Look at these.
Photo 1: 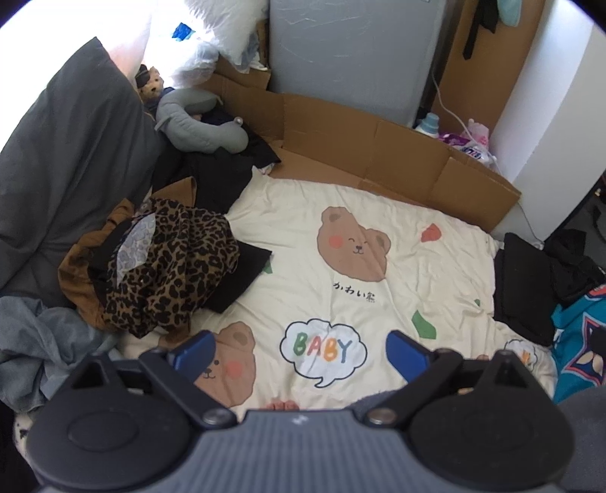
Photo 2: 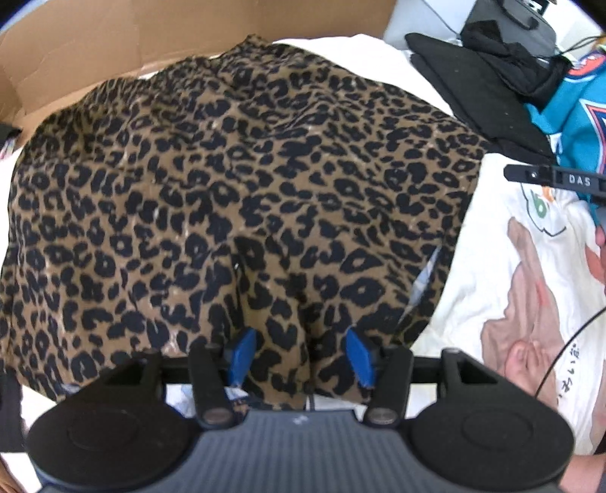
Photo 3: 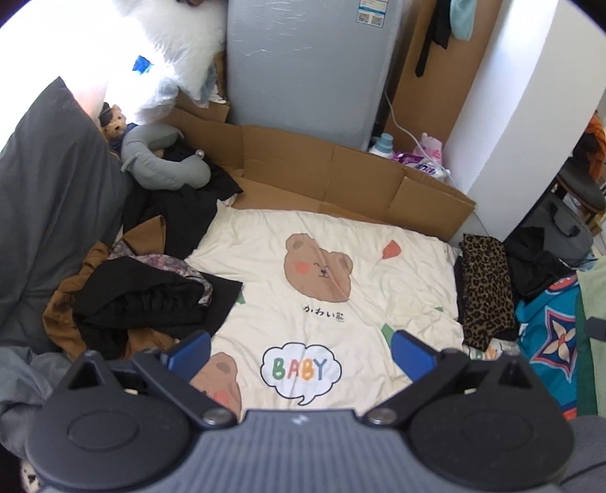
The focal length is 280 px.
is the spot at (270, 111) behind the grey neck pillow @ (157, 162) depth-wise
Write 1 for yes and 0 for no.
1
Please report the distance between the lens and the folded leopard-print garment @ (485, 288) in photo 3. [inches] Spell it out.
Twenty-seven inches
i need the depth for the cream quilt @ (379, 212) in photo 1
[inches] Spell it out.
Thirty inches
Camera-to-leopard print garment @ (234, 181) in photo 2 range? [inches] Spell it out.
Nine inches
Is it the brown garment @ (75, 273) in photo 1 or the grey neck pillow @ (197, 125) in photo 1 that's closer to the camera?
The brown garment
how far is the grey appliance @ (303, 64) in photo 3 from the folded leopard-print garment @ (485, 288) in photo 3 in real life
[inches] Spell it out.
Thirty-one inches
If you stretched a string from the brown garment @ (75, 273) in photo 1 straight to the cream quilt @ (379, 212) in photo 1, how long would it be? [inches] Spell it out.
Thirty-one inches
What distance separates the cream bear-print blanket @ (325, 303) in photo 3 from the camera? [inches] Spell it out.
Twenty-seven inches
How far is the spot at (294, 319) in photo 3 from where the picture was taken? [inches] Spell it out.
Twenty-six inches
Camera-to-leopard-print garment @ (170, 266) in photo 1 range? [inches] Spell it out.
Nineteen inches
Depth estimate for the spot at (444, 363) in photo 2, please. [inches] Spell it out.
Three inches
